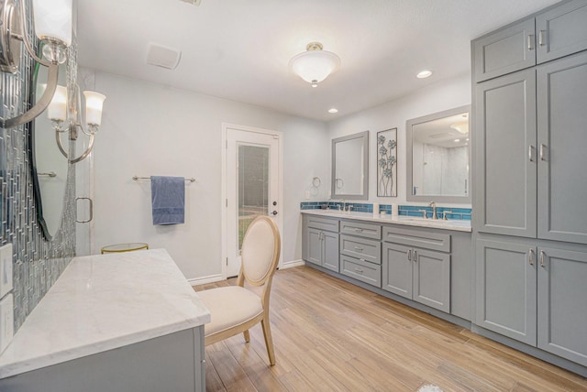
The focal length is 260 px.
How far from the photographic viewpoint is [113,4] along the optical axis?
1.75m

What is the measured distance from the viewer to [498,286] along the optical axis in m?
2.02

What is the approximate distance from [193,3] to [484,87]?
227 centimetres

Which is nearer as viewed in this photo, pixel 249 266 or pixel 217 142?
pixel 249 266

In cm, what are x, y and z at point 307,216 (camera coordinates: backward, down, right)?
(-412, 33, 23)

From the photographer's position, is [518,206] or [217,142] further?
[217,142]

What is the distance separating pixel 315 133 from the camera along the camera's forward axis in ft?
14.5

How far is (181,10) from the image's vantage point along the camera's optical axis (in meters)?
1.81

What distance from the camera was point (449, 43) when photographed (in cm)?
220

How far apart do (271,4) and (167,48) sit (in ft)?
3.50

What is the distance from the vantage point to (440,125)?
9.80ft

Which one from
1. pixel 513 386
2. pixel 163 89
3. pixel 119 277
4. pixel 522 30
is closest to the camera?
pixel 119 277

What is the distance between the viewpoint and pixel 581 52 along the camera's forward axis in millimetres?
1650

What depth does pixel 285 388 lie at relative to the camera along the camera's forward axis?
1574mm

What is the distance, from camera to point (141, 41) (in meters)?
2.18

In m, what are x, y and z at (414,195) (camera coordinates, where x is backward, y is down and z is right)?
(-3.22, -0.01, 1.50)

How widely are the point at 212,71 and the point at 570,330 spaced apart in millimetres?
3566

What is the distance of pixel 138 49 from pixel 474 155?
3.05m

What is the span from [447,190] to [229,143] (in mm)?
2725

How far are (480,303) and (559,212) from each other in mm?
901

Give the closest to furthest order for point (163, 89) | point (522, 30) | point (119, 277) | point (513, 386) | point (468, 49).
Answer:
point (119, 277) < point (513, 386) < point (522, 30) < point (468, 49) < point (163, 89)

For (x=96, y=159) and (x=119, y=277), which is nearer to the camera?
(x=119, y=277)

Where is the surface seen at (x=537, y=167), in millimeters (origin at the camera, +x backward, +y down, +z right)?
(-1836, -204, 1722)
